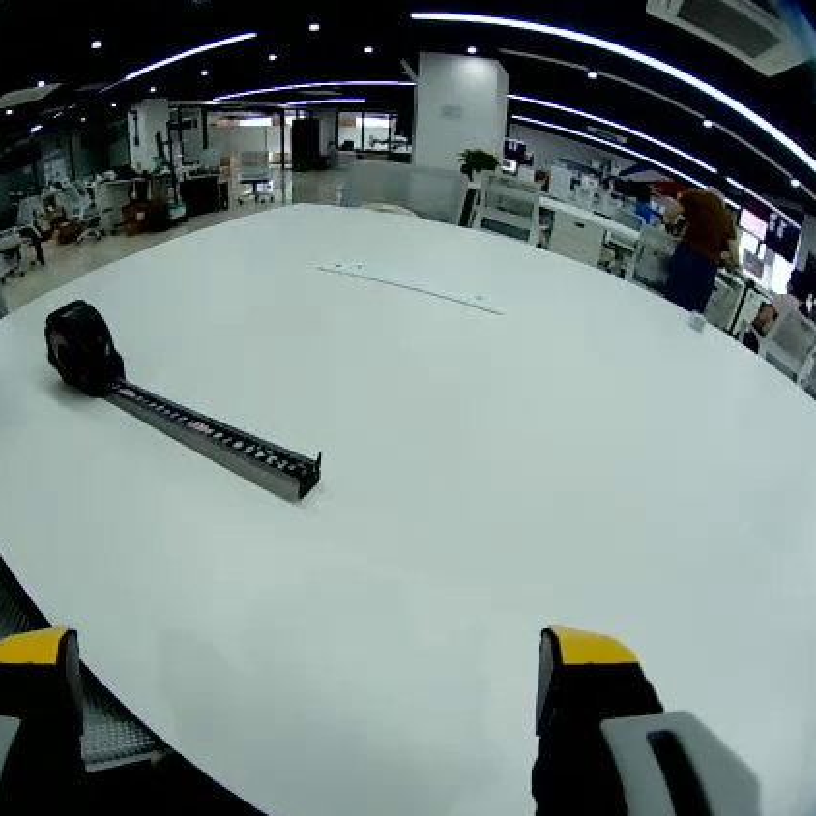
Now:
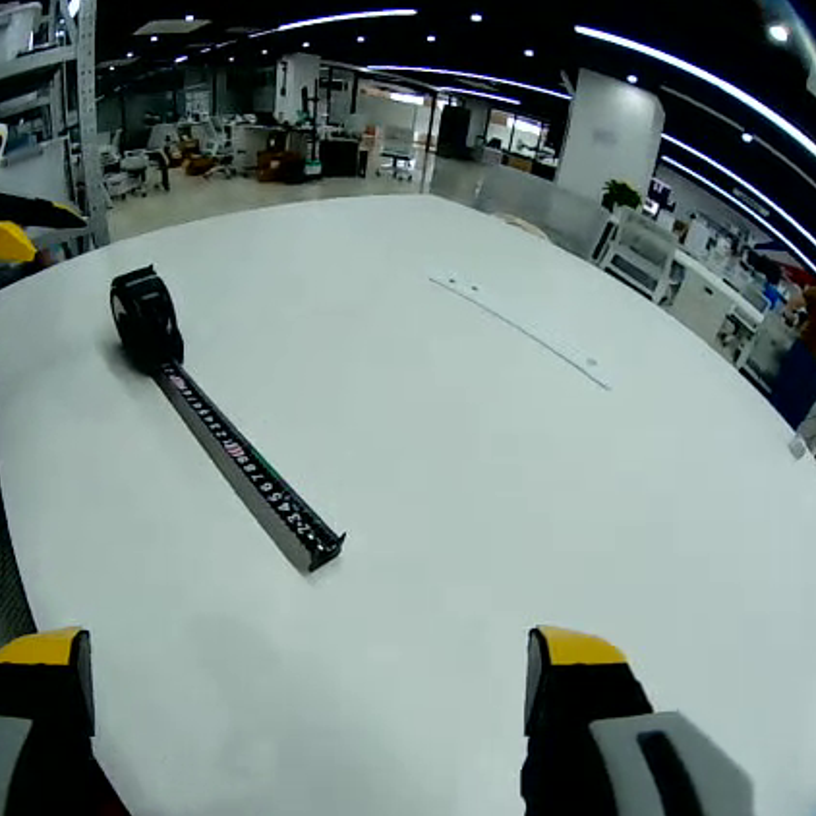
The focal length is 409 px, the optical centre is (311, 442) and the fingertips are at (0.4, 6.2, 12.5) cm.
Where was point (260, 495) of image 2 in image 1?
[233, 454]
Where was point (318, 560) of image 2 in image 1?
[306, 484]
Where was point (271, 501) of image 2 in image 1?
[246, 454]
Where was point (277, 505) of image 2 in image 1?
[253, 455]
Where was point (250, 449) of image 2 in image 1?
[212, 422]
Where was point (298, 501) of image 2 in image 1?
[270, 446]
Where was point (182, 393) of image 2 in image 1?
[135, 400]
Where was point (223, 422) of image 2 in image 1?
[180, 410]
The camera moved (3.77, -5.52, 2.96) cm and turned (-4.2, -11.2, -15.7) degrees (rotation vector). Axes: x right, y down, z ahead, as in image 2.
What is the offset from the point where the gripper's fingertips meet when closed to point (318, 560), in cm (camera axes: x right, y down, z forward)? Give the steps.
Match in image 1: (306, 484)
Lens distortion: small
Without the rotation = (306, 484) rotated by (4.2, 11.2, 15.7) degrees = (378, 463)
Parallax in y = 463 - 560 = -97 px
Pixels from centre = 463 - 442 = 21 px
Depth = (focal length · move down - pixels from centre · move ahead) / parallax = (409 · (-5.52) - 21 · 2.96) / (-97) = (-2257.68 - 62.16) / (-97) = -2319.84 / (-97) = 23.9 cm
Right of the camera ≈ 0.4 cm
Down from the camera ≈ 7.1 cm
Offset = (right, down, depth) - fingertips = (0.4, 7.1, 23.9) - (0.4, 6.2, 12.5) = (0.0, 0.9, 11.4) cm
Is that point where the fingertips would close? no
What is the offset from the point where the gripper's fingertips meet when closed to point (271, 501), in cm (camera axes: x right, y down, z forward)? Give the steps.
Match in image 1: (246, 454)
Lens distortion: small
Without the rotation = (246, 454) rotated by (4.2, 11.2, 15.7) degrees = (329, 417)
Parallax in y = 417 - 501 = -84 px
Pixels from centre = 417 - 442 = -25 px
Depth = (focal length · move down - pixels from centre · move ahead) / parallax = (409 · (-5.52) - (-25) · 2.96) / (-84) = (-2257.68 - (-74)) / (-84) = -2183.68 / (-84) = 26.0 cm
Right of the camera = (x - centre x) · depth / focal length = (271 - 311) · 26.0 / 409 = -2.5 cm
Down from the camera = (y - centre y) · depth / focal length = (501 - 442) · 26.0 / 409 = 3.8 cm
Offset = (right, down, depth) - fingertips = (-2.5, 3.8, 26.0) - (0.4, 6.2, 12.5) = (-2.9, -2.4, 13.5) cm
Is that point where the fingertips would close? no
